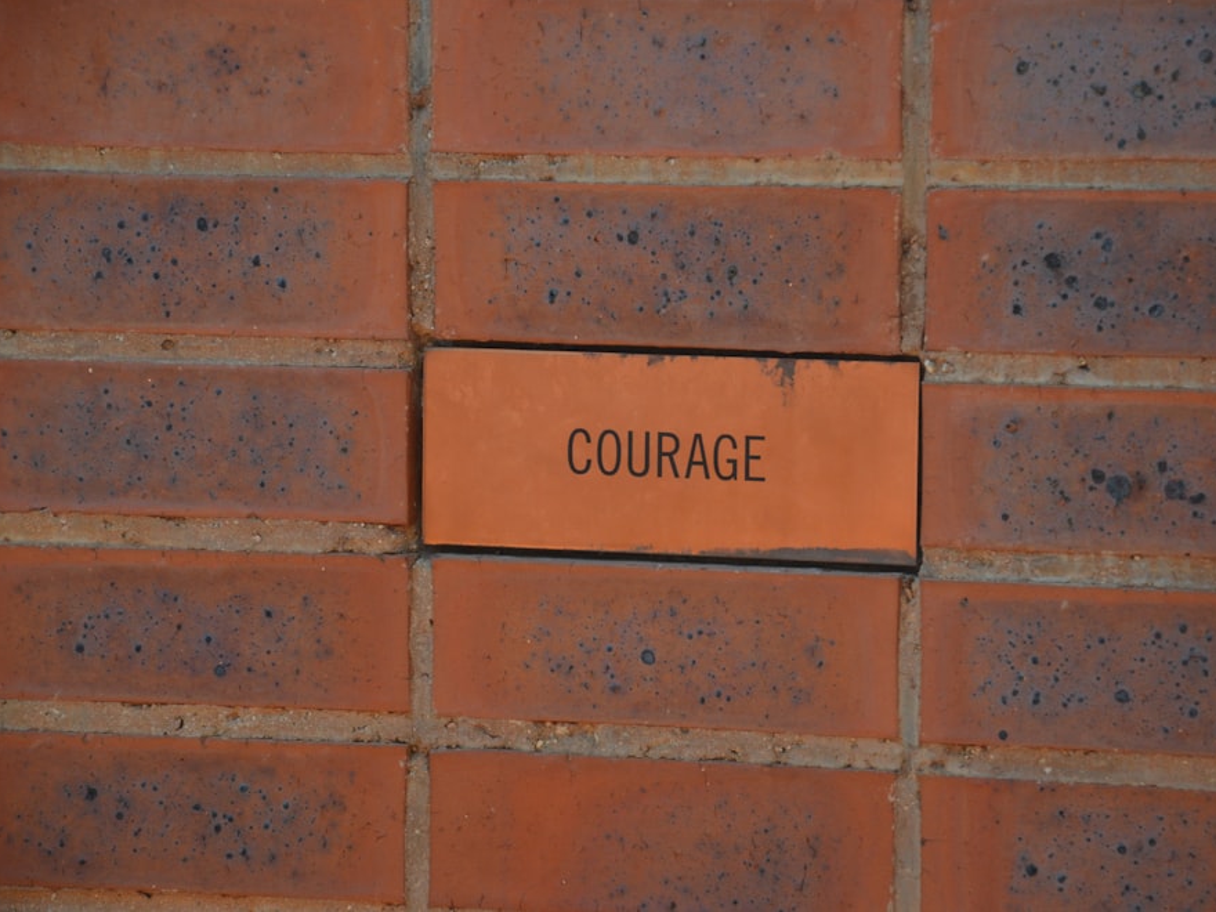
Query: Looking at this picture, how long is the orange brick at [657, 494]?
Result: 23.9 centimeters
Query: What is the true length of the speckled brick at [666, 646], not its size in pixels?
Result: 22.7 centimeters
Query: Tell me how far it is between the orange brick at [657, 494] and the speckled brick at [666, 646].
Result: 7.5 centimeters
